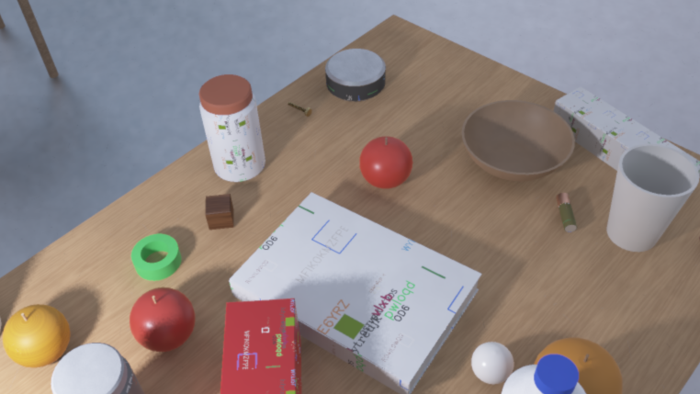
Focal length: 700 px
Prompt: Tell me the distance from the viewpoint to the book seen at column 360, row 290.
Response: ~28.7 in

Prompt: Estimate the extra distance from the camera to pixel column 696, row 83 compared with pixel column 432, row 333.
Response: ~51.5 in

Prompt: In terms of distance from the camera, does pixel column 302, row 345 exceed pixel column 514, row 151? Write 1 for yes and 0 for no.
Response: 0

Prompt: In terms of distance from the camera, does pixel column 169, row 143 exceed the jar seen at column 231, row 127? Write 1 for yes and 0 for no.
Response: 1

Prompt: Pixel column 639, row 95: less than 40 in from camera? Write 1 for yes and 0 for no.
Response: 0

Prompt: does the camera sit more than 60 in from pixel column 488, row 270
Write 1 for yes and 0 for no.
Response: 0

